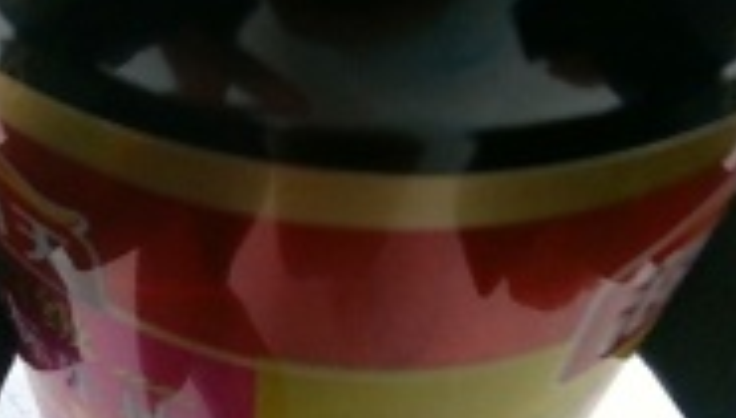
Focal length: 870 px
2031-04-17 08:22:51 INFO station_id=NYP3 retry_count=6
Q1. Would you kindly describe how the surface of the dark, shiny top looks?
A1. It is smooth and glossy, with pale reflections on it.

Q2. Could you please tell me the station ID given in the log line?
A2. The station ID in the log line is NYP3.

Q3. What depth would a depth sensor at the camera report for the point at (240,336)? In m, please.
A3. roughly 0.065 m

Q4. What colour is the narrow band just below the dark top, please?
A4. Gold or tan

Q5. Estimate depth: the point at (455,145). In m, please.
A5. roughly 0.053 m

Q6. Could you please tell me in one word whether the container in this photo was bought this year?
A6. Unknown

